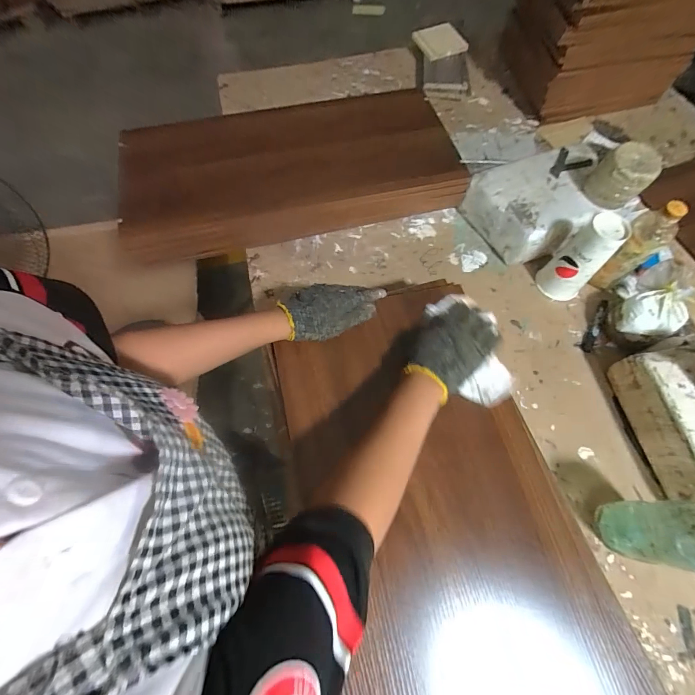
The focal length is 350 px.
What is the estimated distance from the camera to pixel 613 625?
0.407 metres

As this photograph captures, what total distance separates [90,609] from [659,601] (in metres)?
0.727

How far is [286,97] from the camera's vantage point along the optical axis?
3.146 ft

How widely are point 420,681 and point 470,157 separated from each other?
0.885 m

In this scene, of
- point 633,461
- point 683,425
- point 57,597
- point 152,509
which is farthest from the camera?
point 633,461

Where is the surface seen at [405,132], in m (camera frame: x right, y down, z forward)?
(0.125, -0.462, 0.751)

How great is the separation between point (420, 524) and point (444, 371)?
19.5cm

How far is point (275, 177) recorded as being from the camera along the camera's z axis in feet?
2.324

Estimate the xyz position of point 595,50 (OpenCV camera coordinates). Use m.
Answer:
(0.511, -0.612, 0.720)

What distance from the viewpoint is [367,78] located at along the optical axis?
91.9 centimetres

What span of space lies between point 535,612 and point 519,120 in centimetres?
101.7

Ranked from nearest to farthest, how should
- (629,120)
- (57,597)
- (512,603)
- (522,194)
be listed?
1. (57,597)
2. (512,603)
3. (522,194)
4. (629,120)

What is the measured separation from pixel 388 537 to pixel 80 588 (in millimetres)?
354

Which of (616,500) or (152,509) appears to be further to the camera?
(616,500)

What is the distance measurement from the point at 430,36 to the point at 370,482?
1.095 metres

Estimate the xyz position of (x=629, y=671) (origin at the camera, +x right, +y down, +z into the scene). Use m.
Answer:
(0.313, 0.359, 0.387)

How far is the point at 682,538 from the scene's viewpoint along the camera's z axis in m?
0.421

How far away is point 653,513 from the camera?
466mm

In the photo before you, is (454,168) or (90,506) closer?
(90,506)

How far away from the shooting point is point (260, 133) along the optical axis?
2.430ft

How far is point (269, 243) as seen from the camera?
2.420 feet

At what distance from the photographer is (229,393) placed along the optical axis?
145.4cm

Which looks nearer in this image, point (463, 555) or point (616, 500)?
point (463, 555)
